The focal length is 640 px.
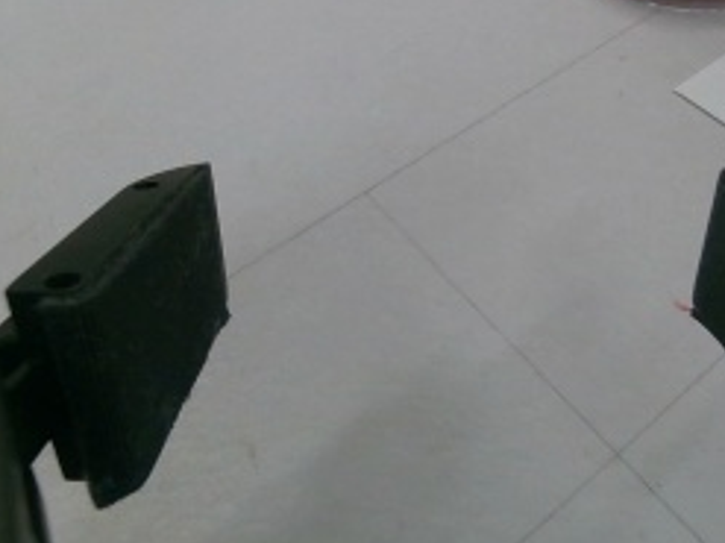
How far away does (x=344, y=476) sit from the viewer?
0.136 metres

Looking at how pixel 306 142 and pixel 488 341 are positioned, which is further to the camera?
pixel 306 142

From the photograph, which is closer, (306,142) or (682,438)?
(682,438)

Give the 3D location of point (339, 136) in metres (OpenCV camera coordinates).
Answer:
(-0.007, -0.040, 0.188)

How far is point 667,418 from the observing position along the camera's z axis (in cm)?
13.4

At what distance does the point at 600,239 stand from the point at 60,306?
0.132 meters

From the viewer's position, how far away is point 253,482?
0.453 ft

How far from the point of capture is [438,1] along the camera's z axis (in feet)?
0.712

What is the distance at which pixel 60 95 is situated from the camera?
211mm

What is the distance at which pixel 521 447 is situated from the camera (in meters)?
0.135

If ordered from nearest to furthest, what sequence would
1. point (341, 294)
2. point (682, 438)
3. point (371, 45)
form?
point (682, 438)
point (341, 294)
point (371, 45)

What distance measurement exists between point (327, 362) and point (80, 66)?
0.458 ft

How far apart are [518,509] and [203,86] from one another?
15.6cm

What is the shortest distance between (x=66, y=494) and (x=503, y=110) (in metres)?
0.149

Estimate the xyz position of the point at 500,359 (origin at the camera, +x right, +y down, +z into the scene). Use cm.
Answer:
(3.2, 2.0, 14.6)

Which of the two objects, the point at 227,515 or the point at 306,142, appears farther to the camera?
the point at 306,142

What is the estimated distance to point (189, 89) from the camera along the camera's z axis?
20.6cm

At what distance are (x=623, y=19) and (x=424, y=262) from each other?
4.53 inches

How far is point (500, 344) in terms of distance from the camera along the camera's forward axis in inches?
5.82

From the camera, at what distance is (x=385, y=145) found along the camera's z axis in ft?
0.606

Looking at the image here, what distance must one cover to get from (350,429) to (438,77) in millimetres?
113

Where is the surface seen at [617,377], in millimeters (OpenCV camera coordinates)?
(58, 24, 140)

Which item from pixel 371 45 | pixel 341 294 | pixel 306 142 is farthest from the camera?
pixel 371 45
